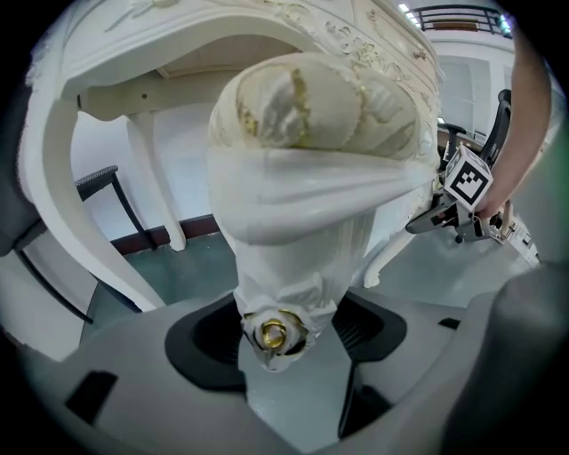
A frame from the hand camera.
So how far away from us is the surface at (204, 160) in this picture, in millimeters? 436
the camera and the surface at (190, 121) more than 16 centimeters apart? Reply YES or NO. YES.
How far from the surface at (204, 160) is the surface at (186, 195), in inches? 6.5
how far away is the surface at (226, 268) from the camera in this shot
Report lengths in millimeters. 436
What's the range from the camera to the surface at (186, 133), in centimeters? 35.3
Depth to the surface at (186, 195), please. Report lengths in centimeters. 46.8
